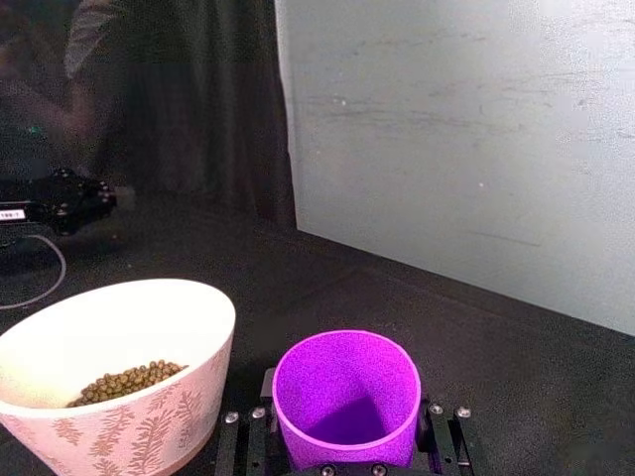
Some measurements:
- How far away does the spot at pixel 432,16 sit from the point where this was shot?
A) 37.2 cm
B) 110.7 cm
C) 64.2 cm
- C
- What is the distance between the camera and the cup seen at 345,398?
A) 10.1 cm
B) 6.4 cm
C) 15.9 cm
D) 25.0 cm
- C
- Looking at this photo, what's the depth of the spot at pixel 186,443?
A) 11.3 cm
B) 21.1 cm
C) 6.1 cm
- B
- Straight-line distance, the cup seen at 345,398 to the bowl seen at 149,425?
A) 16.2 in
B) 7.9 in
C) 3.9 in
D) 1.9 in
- C
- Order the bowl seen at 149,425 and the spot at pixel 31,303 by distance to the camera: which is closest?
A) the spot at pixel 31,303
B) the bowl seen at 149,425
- B
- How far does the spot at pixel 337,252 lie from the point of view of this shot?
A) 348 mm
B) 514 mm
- B
